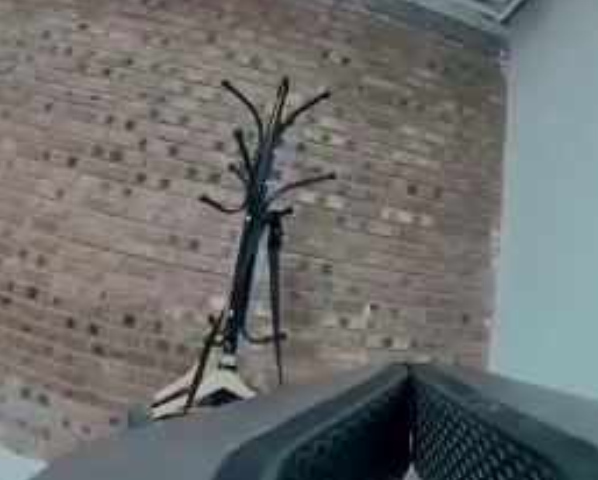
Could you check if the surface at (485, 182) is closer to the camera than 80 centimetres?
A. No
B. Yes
A. No
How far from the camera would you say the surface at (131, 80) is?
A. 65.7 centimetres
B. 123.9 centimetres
B. 123.9 centimetres
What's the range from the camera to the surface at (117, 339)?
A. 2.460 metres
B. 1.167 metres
B. 1.167 metres
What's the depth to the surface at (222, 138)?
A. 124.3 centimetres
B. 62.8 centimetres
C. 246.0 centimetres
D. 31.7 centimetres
A. 124.3 centimetres
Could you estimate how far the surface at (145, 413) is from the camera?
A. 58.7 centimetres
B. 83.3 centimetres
B. 83.3 centimetres
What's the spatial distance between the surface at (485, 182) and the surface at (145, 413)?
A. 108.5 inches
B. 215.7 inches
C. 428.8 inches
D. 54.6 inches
D. 54.6 inches
